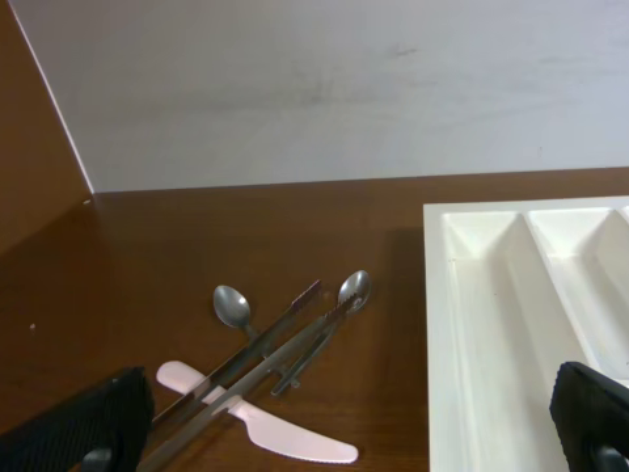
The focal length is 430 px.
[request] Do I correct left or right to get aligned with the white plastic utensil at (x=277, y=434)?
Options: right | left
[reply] left
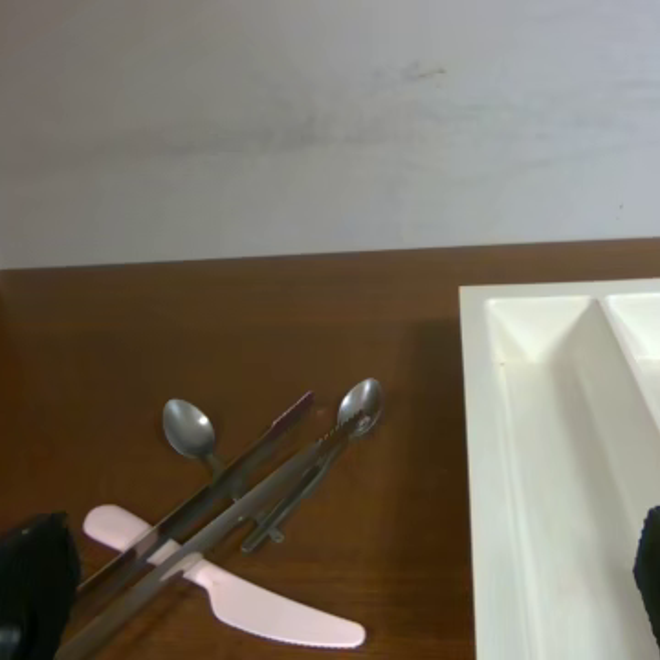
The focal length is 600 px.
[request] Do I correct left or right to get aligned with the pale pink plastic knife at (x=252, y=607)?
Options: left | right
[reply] left
